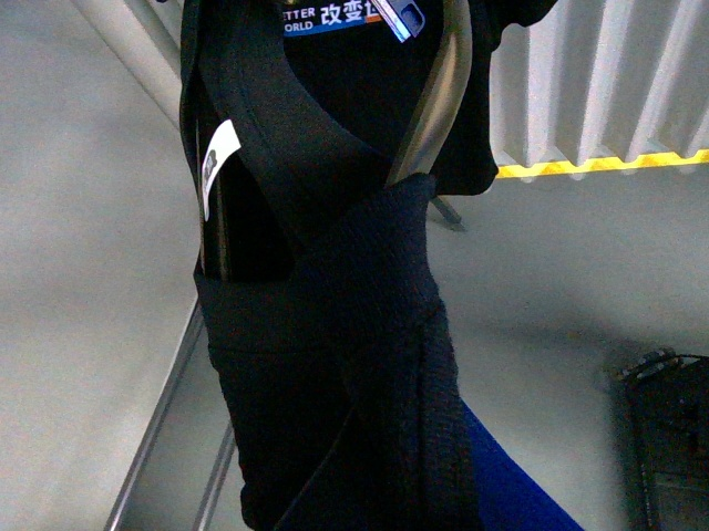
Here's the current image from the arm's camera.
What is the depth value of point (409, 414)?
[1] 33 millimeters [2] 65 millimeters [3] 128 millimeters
2

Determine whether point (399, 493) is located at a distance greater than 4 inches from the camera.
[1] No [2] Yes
1

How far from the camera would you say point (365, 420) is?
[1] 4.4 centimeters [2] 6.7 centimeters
2

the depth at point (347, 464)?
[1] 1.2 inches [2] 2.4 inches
2

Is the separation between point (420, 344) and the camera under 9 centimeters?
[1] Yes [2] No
1

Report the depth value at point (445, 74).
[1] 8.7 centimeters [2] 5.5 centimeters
1

